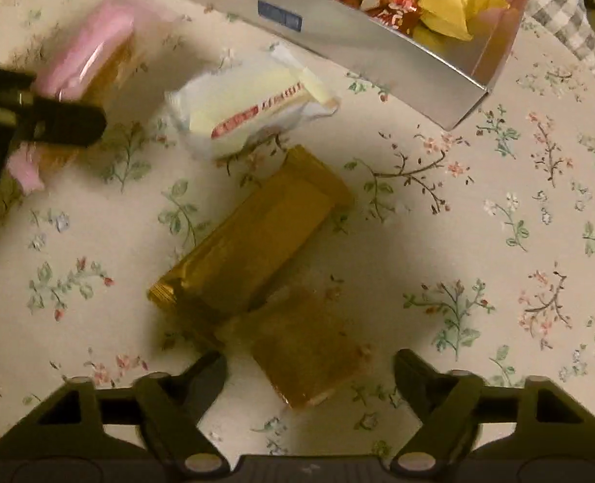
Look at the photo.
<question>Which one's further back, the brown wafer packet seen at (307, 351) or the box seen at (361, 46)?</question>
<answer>It would be the box.</answer>
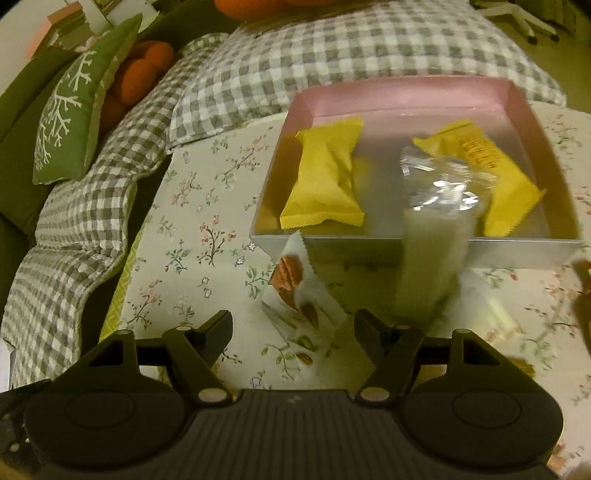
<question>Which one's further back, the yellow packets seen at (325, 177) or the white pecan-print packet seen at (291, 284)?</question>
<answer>It would be the yellow packets.</answer>
